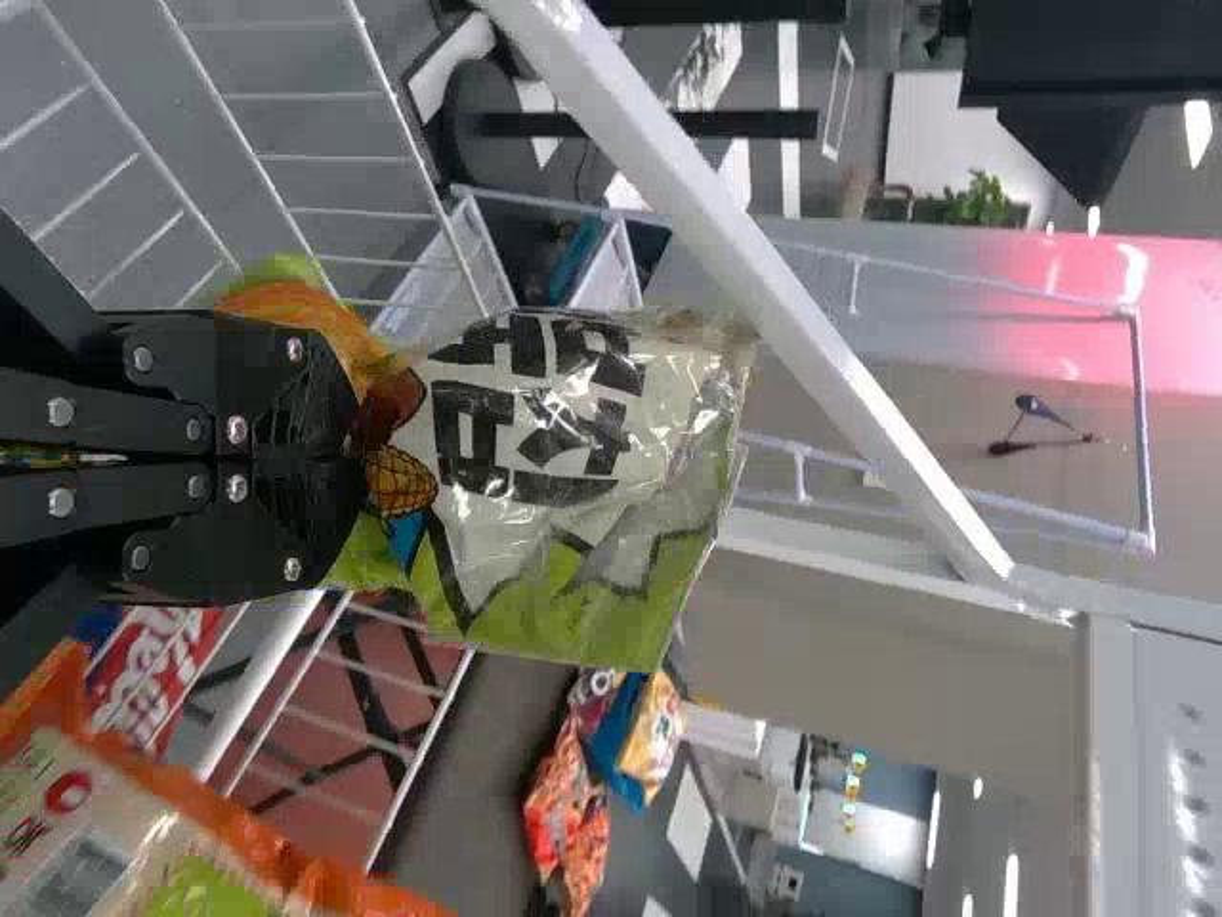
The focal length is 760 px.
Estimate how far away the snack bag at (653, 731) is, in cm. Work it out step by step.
True size ≈ 17.1 cm
Opposite edges: (638, 778), (671, 681)
Size in pixels = √((671 - 638)² + (778 - 681)²) = 102 px
Depth = focal length · true size / size in pixels = 760 · 17.1 / 102 = 127.4 cm
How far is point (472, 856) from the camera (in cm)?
96.4
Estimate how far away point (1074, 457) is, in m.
1.487
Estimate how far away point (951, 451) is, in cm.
157.9
